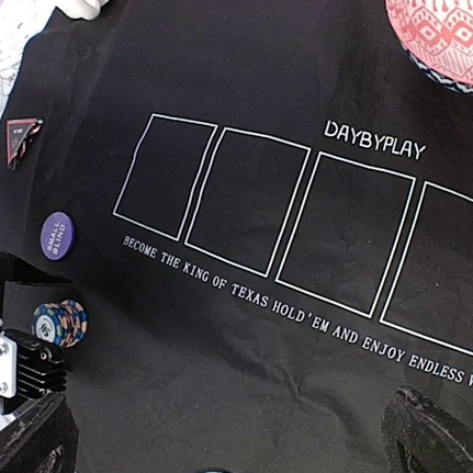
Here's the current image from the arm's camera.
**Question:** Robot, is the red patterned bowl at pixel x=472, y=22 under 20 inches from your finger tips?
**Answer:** Yes.

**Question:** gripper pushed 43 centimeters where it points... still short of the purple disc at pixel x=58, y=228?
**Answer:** No.

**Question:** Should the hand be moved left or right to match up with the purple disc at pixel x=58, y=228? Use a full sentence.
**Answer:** Compared with the jaws, the purple disc at pixel x=58, y=228 is off to the left.

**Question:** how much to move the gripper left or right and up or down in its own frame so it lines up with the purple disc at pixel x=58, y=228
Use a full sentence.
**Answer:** To center the purple disc at pixel x=58, y=228 on the tool axis, the gripper moves 6.4 inches to the left and 2.4 inches down.

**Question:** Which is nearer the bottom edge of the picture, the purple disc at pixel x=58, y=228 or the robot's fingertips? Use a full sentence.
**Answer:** The robot's fingertips are closer to the bottom edge than the purple disc at pixel x=58, y=228.

